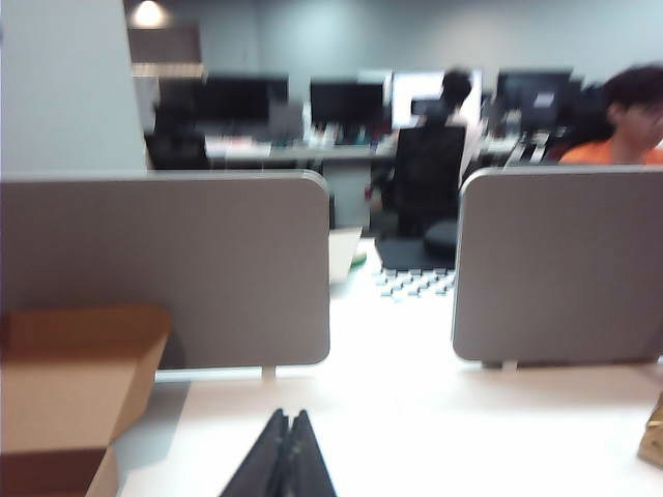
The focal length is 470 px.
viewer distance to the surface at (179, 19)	4.89 metres
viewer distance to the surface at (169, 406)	0.72 metres
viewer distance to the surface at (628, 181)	0.71 metres
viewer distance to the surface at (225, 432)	0.67 metres
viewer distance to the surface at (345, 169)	4.20 metres
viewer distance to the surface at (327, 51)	5.14 metres
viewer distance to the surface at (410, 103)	4.22 metres
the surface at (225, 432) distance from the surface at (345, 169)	3.67 metres
